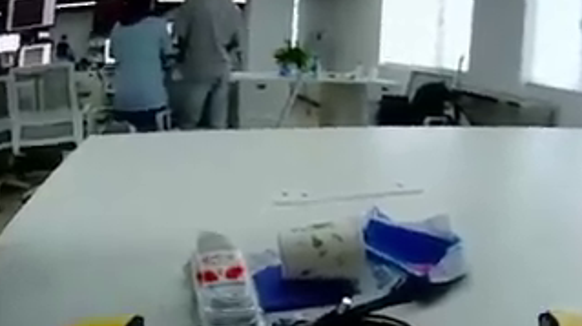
The estimate for the length of the white roll is 3.2 in.
The width across the white roll works out to 2.2 in.
